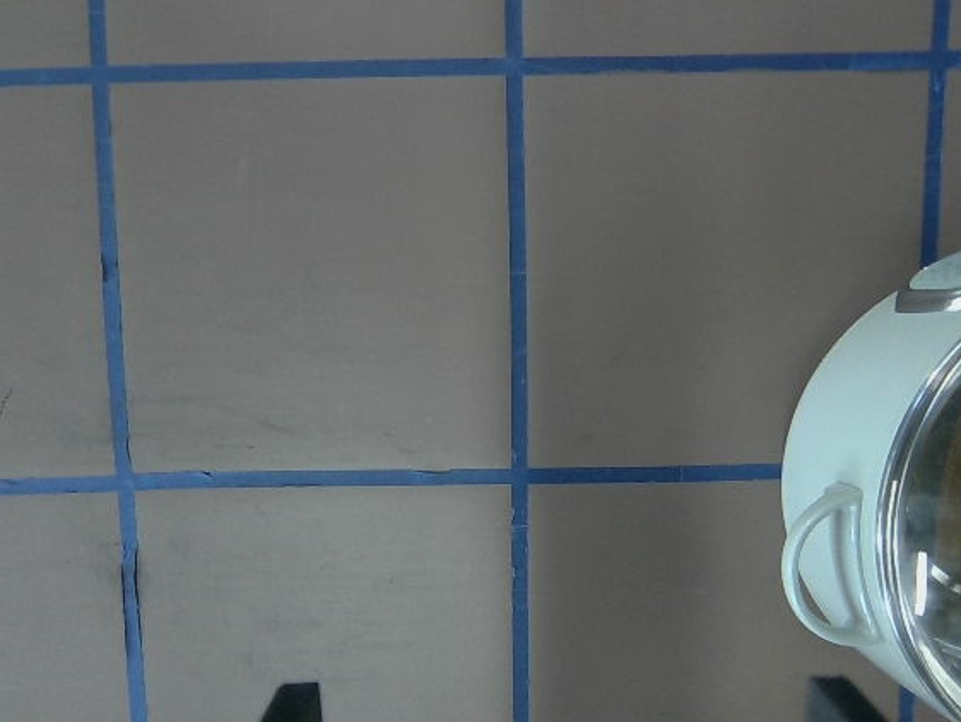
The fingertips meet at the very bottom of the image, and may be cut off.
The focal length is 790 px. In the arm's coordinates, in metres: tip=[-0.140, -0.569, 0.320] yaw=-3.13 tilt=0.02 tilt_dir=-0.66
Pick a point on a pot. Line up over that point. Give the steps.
Pot: pixel (850, 430)
Spot straight below the gripper: (525, 460)
Gap right in the picture: about 0.153 m
Gap up in the picture: about 0.027 m
Picture right, in the arm's axes = (cos(yaw), sin(yaw)) = (cos(-3.13), sin(-3.13)) = (-1.000, -0.012)
Picture up, in the arm's axes = (-sin(yaw), cos(yaw)) = (0.012, -1.000)
Move = gap right * picture right + gap up * picture up = 0.153 * (-1.000, -0.012) + 0.027 * (0.012, -1.000) = (-0.153, -0.029) m
Goal = tip + move = (-0.140, -0.569) + (-0.153, -0.029) = (-0.293, -0.598) m
Distance to move = sqrt((-0.153)^2 + (-0.029)^2) = 0.156 m
Lined up before moving (within 0.02 m)? 0.156 >= 0.02, so no
